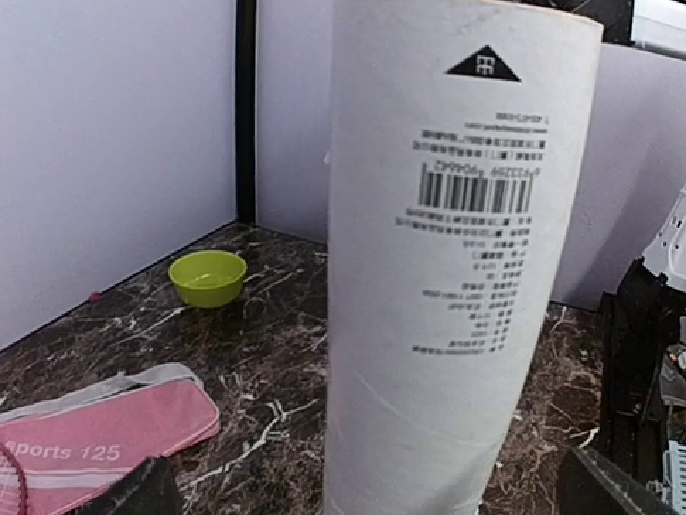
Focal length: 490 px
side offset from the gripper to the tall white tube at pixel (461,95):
Right: 15 millimetres.
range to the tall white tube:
83 millimetres.
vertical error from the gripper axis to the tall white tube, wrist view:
Up: 75 millimetres.
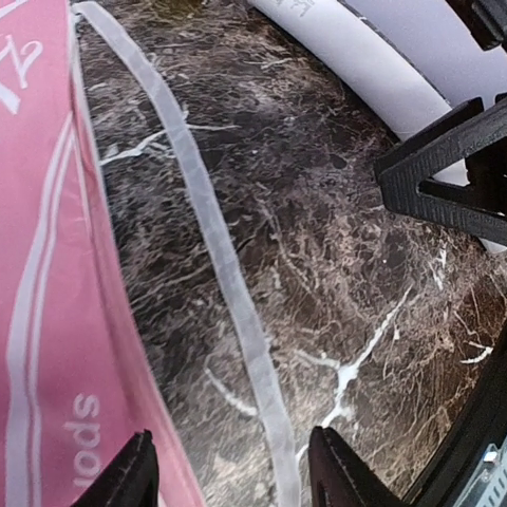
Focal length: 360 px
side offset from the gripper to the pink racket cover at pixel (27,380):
Left: 103 millimetres.
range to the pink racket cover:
156 millimetres.
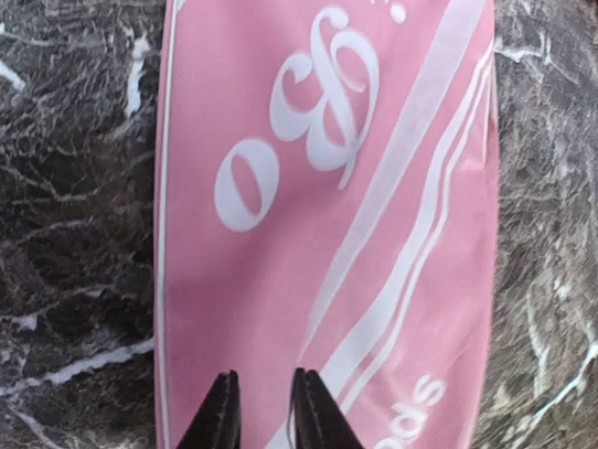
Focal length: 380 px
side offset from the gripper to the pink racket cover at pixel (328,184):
Right: 24 millimetres.
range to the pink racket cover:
143 millimetres.
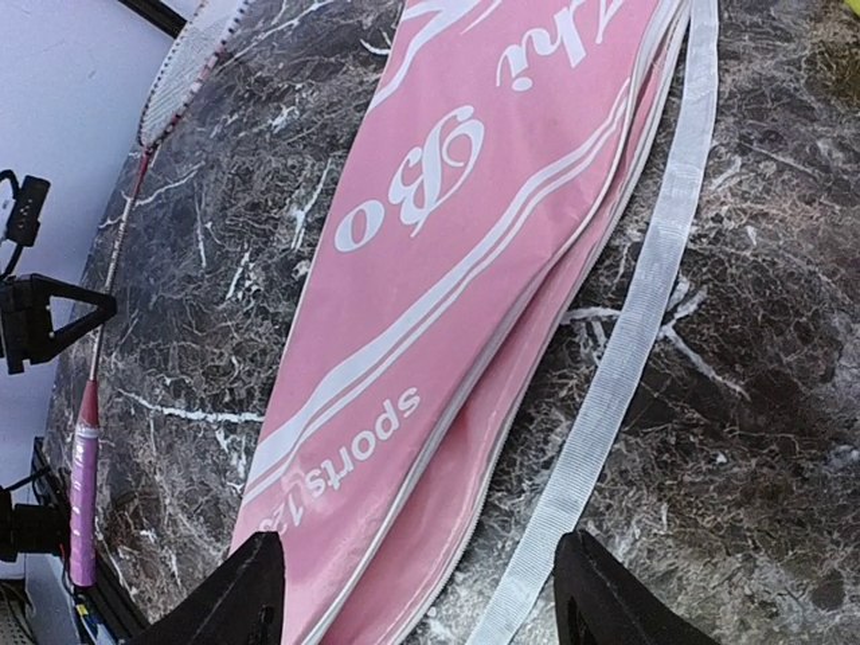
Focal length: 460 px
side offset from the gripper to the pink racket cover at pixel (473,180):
Right: 27 millimetres.
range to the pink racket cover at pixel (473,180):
224 millimetres.
